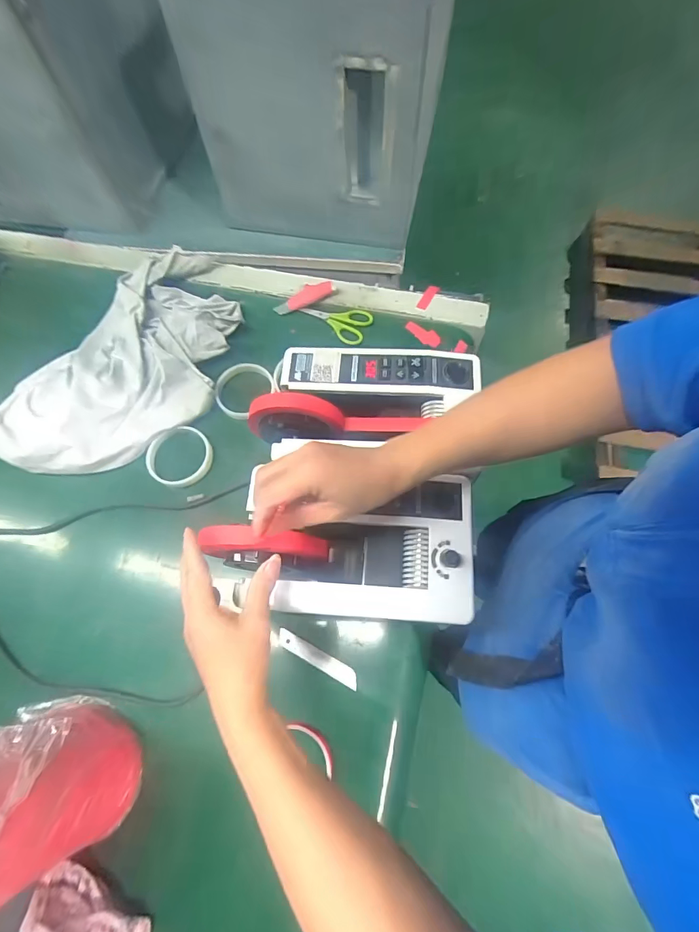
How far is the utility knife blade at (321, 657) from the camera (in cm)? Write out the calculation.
Edge pixels: (277, 634), (357, 683)
True size across the line of sight ≈ 10.6 cm
Size in the image = √((357 - 277)² + (683 - 634)²) = 94 px
Focal length ≈ 410 px
Distance from the camera = focal length × true size / size in the image = 410 × 10.6 / 94 = 46.2 cm
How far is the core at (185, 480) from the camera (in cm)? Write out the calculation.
Edge pixels: (144, 457), (213, 457)
True size across the line of sight ≈ 9.3 cm
Size in the image = 213 - 144 = 69 px
Distance from the camera = focal length × true size / size in the image = 410 × 9.3 / 69 = 55.3 cm
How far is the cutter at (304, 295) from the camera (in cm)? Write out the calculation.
Edge pixels: (276, 312), (332, 282)
True size across the line of sight ≈ 9.9 cm
Size in the image = √((332 - 276)² + (312 - 282)²) = 64 px
Distance from the camera = focal length × true size / size in the image = 410 × 9.9 / 64 = 63.4 cm
